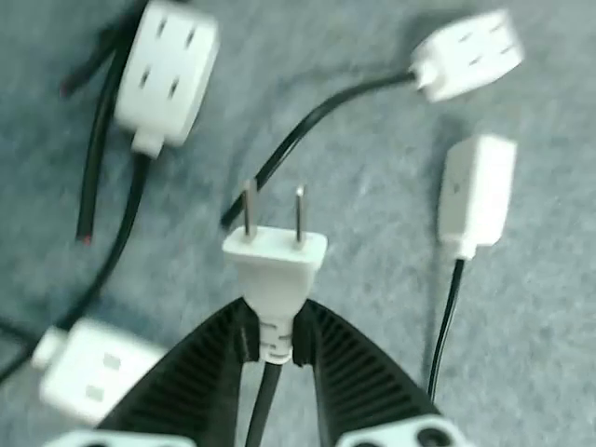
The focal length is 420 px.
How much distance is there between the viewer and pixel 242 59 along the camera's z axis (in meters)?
0.196

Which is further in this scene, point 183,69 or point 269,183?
point 269,183

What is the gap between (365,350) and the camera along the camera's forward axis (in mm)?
100

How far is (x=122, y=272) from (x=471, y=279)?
17.1 cm

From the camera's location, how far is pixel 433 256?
21.6 cm

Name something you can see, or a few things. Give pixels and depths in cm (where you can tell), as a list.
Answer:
- white plug [272, 255]
- grey carpet [372, 233]: 20.9 cm
- socket block [477, 192]: 19.2 cm

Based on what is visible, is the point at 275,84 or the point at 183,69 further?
the point at 275,84

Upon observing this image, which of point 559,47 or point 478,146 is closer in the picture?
point 478,146

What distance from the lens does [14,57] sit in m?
0.175

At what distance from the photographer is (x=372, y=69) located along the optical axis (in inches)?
8.28

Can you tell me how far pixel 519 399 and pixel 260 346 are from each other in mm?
176

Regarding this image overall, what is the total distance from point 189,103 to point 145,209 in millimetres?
50

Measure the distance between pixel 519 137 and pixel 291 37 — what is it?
0.433 ft

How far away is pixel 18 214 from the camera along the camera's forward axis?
0.175 meters

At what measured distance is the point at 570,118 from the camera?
0.237 meters

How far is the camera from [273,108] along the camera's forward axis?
19.9cm

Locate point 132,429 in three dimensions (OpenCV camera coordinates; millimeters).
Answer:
(-32, 38, 77)

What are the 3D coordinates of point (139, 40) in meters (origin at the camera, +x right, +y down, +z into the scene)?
(-0.069, -0.074, 0.171)
